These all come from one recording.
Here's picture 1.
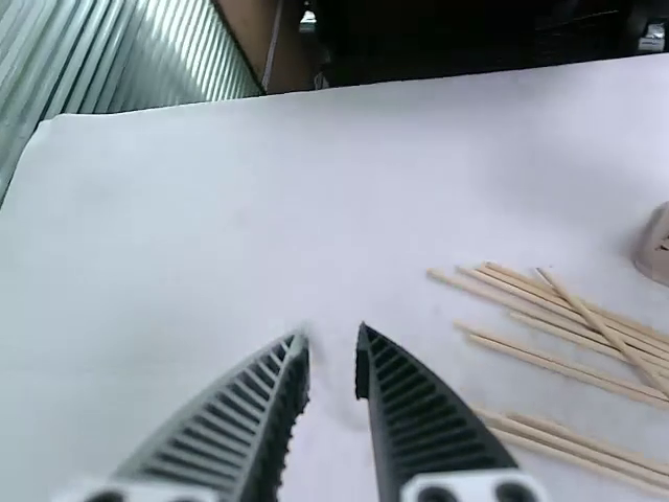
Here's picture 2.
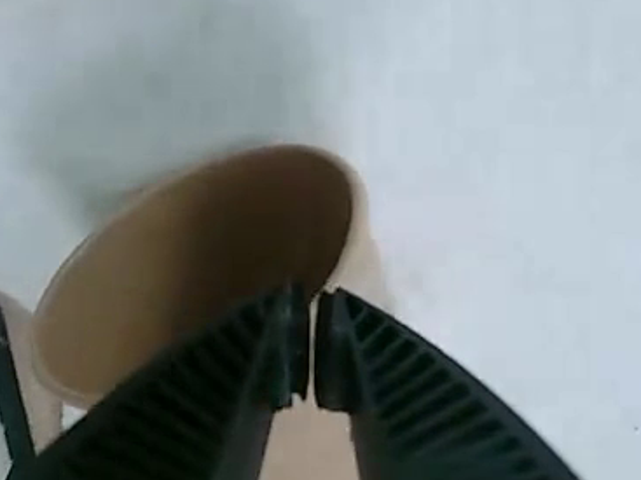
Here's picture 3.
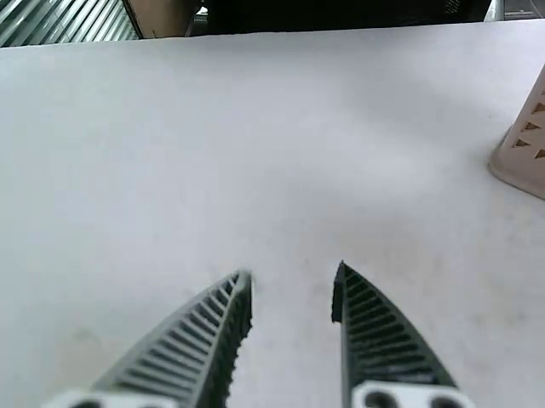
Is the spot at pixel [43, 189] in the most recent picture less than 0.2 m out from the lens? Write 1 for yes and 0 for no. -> 0
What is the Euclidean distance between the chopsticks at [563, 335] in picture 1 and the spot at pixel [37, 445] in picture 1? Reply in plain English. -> Straight-line distance, the chopsticks at [563, 335] in picture 1 to the spot at pixel [37, 445] in picture 1: 0.432 m.
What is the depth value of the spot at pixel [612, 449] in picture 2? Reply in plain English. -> The z-distance from the camera to the spot at pixel [612, 449] in picture 2 is 0.233 m.
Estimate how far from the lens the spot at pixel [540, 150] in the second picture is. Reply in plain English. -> The camera is separated from the spot at pixel [540, 150] in the second picture by 0.192 m.
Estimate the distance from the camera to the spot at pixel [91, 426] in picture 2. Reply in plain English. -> Relative to the camera, the spot at pixel [91, 426] in picture 2 sits at a depth of 0.101 m.
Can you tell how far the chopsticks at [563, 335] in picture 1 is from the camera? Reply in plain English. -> The depth at the chopsticks at [563, 335] in picture 1 is 0.349 m.
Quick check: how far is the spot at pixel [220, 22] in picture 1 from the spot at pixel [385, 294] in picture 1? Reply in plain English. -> A string stretched from the spot at pixel [220, 22] in picture 1 to the spot at pixel [385, 294] in picture 1 would measure 0.925 m.
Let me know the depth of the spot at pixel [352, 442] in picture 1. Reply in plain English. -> The spot at pixel [352, 442] in picture 1 sits 0.345 m from the camera.
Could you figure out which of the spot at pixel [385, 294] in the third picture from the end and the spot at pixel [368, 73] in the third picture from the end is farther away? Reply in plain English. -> Of the spot at pixel [385, 294] in the third picture from the end and the spot at pixel [368, 73] in the third picture from the end, the one sitting further away is the spot at pixel [368, 73] in the third picture from the end.
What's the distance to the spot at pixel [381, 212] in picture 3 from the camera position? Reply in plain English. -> The depth at the spot at pixel [381, 212] in picture 3 is 0.281 m.
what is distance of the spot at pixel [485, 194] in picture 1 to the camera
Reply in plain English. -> Seen from the camera, the spot at pixel [485, 194] in picture 1 lies at a depth of 0.420 m.
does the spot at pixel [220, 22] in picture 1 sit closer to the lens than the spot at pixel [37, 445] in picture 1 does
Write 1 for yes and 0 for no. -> 0
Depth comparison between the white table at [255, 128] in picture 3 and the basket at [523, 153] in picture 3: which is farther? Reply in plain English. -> Checking the white table at [255, 128] in picture 3 against the basket at [523, 153] in picture 3, the farther from the camera turns out to be the white table.
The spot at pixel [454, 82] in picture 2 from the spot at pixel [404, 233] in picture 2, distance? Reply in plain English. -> The spot at pixel [404, 233] in picture 2 lies at a distance from the spot at pixel [454, 82] in picture 2 of about 0.041 m.
